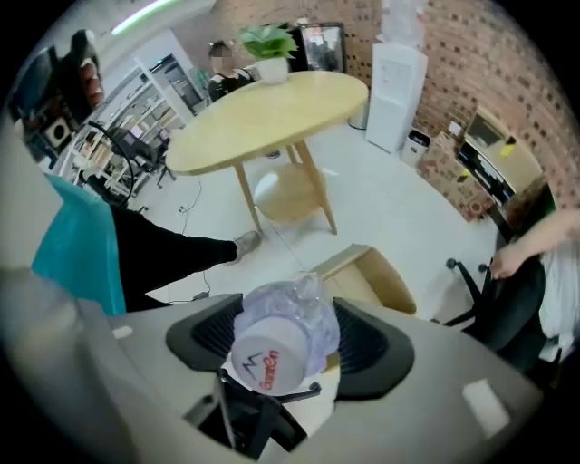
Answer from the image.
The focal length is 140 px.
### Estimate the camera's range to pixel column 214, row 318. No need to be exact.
5 cm

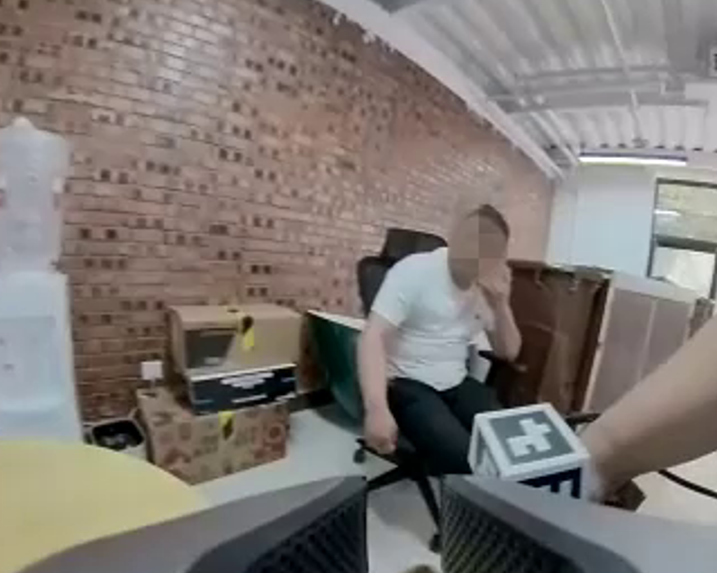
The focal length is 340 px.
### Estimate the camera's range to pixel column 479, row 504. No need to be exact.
8 cm

